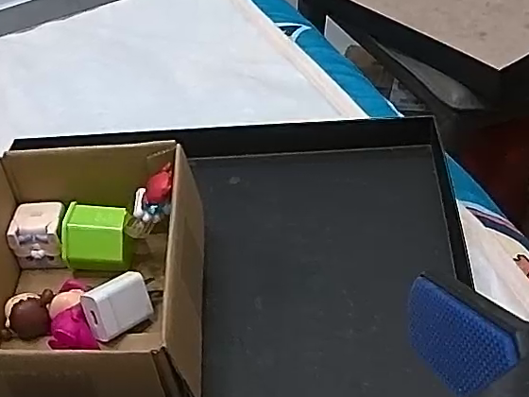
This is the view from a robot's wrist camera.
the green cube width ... 55 millimeters
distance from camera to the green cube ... 547 millimeters
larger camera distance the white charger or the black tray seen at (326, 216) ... The black tray
